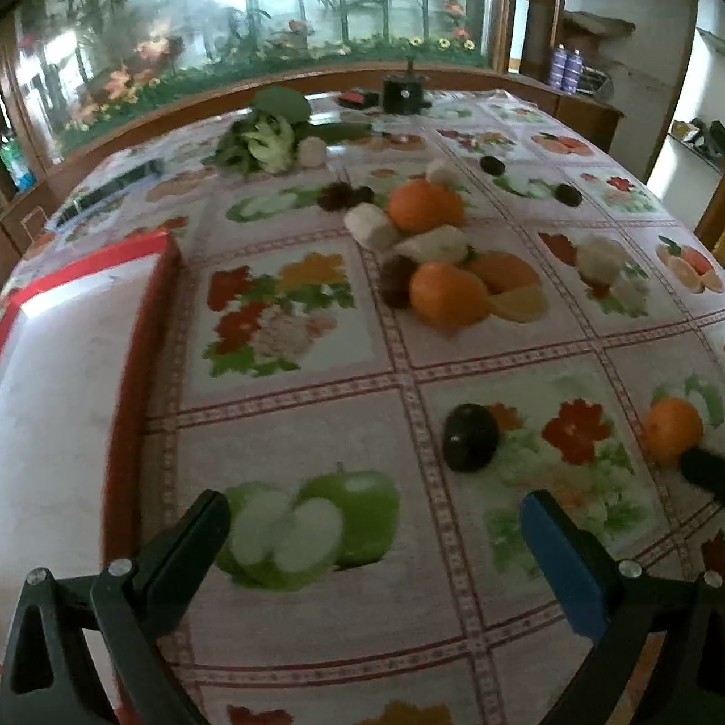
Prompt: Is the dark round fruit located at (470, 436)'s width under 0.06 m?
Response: Yes

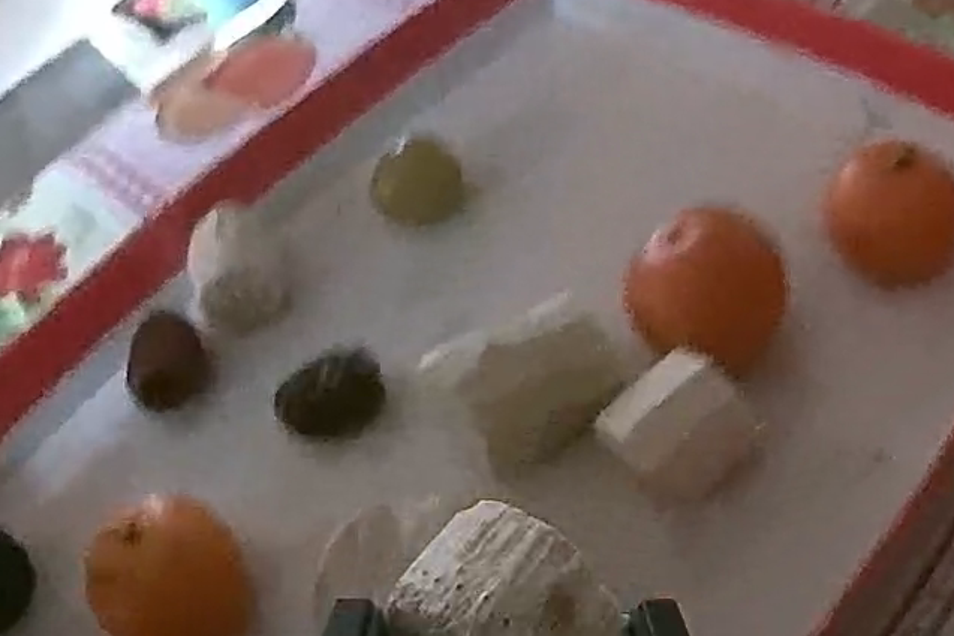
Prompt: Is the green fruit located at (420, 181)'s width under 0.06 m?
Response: Yes

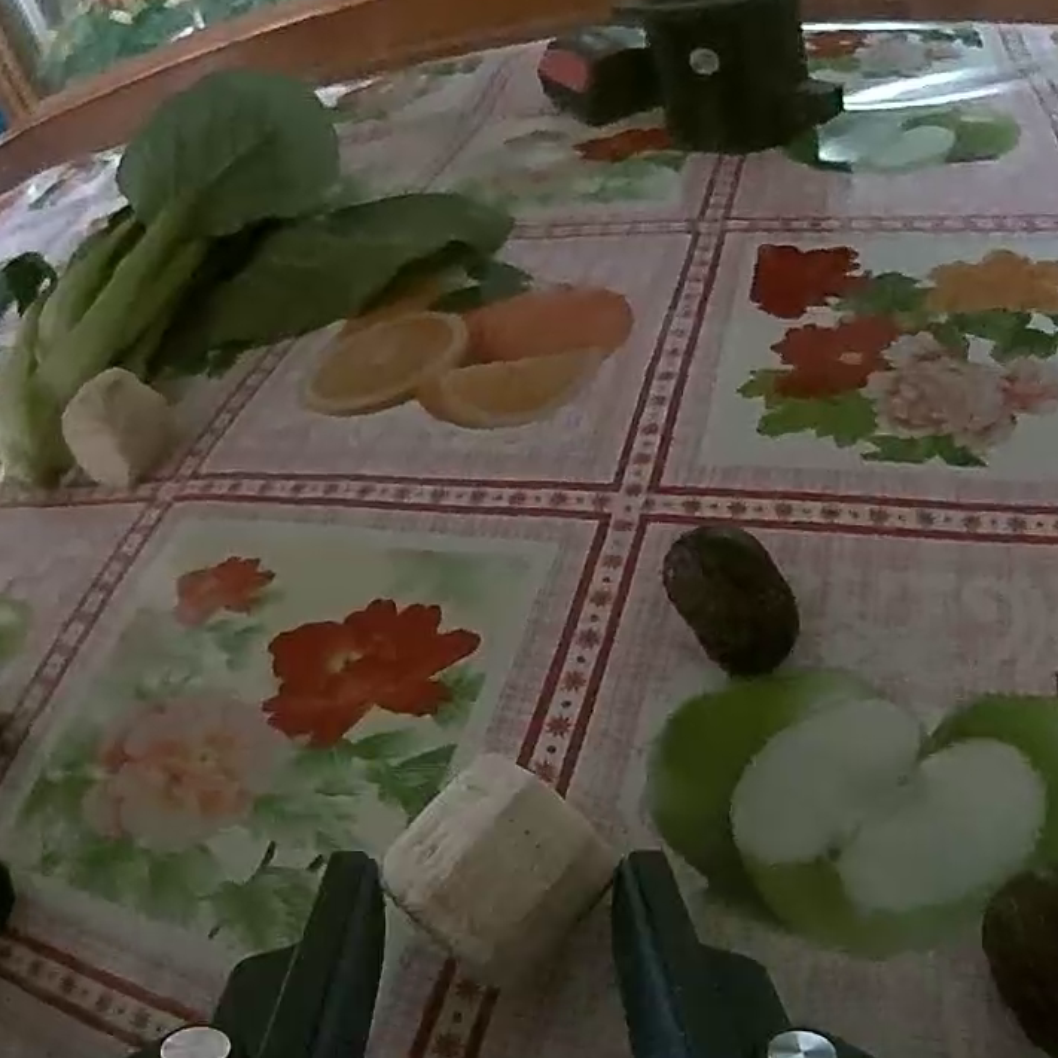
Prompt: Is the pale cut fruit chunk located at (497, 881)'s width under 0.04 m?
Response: Yes

